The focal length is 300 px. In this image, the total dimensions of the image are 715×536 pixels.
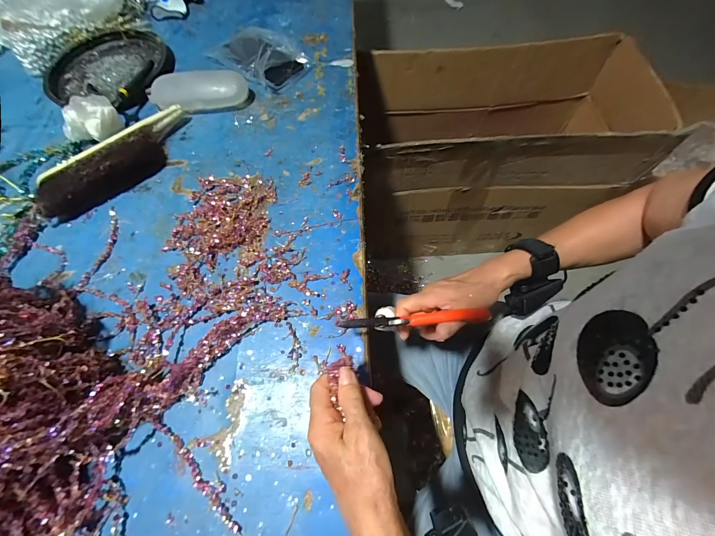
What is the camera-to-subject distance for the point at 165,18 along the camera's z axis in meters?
0.656

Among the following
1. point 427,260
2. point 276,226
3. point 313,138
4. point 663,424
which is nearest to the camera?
point 663,424

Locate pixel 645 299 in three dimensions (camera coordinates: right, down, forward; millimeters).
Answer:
(192, 21, 201)

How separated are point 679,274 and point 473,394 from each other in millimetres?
241

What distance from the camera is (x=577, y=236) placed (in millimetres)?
358

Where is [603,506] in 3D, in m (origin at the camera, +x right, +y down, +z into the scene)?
(0.140, 0.136, 0.172)

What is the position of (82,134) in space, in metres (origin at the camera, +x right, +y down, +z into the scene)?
(-0.447, -0.218, 0.490)

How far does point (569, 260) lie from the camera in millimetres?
363

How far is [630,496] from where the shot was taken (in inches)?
6.41

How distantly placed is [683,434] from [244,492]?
0.346 meters

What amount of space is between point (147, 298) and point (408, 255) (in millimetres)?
903

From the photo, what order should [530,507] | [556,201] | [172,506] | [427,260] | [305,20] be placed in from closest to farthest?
[530,507], [172,506], [305,20], [556,201], [427,260]

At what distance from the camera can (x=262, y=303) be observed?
37.6cm

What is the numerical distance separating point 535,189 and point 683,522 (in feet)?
2.716

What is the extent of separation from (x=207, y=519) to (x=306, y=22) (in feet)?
2.662

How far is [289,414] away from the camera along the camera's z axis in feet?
1.074

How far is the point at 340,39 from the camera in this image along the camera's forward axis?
1.948 feet

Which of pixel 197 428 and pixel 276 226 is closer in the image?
pixel 197 428

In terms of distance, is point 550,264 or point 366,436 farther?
point 550,264

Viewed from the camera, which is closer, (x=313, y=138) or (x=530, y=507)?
(x=530, y=507)

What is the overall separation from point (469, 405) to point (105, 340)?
450 mm

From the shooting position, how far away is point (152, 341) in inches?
14.35

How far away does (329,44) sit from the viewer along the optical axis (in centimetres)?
59.2
